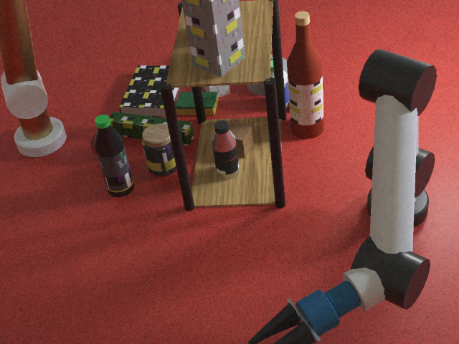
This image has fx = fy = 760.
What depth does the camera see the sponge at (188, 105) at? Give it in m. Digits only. 1.83
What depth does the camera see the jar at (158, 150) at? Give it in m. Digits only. 1.64
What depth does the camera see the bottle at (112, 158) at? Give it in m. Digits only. 1.58
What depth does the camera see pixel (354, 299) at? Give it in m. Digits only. 1.23
